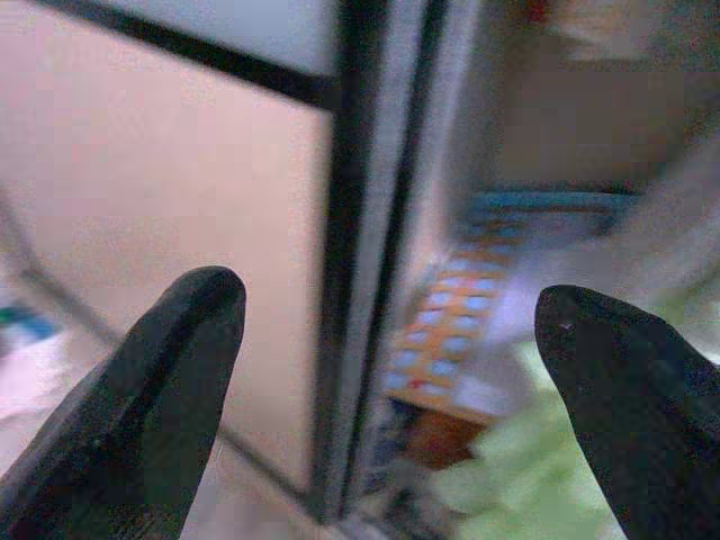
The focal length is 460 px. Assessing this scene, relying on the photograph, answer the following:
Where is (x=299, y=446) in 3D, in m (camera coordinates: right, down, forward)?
(-0.081, 0.225, 0.582)

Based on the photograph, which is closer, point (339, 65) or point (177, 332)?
point (177, 332)

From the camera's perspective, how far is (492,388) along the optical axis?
0.512m

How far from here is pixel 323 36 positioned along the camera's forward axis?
252 mm

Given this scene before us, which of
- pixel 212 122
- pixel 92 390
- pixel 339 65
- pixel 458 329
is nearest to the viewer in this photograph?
pixel 92 390

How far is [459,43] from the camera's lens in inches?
9.89

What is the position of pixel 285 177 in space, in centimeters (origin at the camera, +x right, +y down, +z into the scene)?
(-5.7, -6.7, 33.2)

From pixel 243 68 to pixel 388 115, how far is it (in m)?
0.108

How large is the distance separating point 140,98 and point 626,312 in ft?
1.350

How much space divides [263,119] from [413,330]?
1.253 ft

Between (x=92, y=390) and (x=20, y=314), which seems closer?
(x=92, y=390)

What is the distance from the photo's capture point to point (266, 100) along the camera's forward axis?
0.302m

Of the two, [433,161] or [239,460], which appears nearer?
[433,161]

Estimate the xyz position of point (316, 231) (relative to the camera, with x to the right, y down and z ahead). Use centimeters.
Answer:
(-3.5, -2.8, 34.3)

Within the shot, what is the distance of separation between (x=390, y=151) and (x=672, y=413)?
0.794ft

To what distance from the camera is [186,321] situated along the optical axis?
7.2cm

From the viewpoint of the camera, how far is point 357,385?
45.2cm

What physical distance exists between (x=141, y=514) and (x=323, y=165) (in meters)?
0.263

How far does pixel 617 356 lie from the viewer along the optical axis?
0.072 m

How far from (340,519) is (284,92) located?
2.125ft

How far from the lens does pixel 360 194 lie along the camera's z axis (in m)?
0.303

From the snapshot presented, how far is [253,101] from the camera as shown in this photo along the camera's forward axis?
1.016 ft

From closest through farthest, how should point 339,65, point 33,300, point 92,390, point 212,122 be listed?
1. point 92,390
2. point 339,65
3. point 212,122
4. point 33,300
